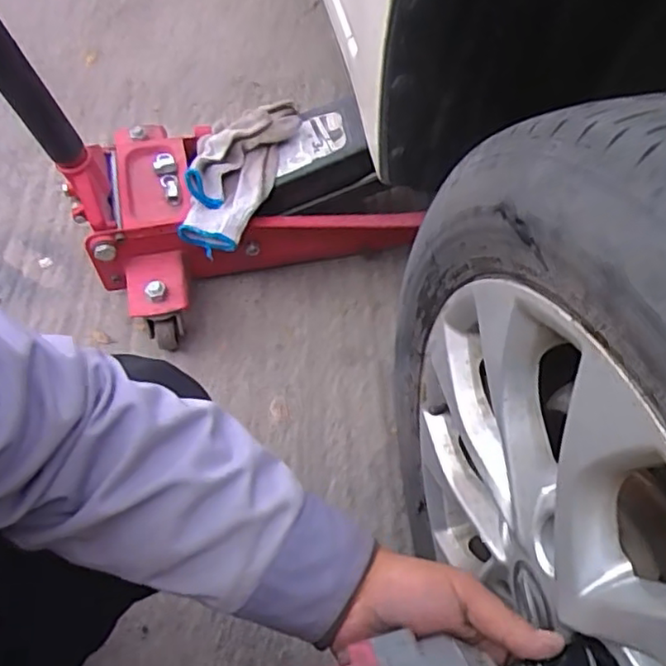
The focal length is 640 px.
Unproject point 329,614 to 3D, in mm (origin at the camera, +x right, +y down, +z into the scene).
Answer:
(-2, 173, 403)

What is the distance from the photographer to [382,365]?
2.931ft

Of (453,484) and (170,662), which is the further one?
(170,662)

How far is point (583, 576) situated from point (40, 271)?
0.827 metres

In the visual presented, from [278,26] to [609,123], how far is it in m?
1.025

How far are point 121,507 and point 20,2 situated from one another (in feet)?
3.524

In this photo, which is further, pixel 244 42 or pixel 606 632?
pixel 244 42

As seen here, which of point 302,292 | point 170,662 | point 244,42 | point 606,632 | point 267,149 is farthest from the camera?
point 244,42

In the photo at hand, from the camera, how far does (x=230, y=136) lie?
2.668ft

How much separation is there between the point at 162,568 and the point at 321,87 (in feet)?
3.075

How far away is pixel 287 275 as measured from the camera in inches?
37.48

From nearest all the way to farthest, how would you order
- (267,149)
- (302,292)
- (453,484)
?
(453,484), (267,149), (302,292)

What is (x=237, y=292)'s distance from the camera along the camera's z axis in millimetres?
939

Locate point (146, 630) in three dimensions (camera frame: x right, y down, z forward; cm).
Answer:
(-20.6, 32.8, 72.8)

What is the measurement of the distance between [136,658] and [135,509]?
0.422 meters

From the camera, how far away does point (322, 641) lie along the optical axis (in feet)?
1.349

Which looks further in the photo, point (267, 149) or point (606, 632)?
point (267, 149)

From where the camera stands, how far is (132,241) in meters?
0.813

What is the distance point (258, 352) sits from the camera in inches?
35.02

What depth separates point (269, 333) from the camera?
0.928 m

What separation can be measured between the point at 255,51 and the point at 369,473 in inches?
32.85

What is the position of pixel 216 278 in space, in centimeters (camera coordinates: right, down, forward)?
(-16.9, -7.9, 93.4)

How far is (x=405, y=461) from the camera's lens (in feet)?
2.192
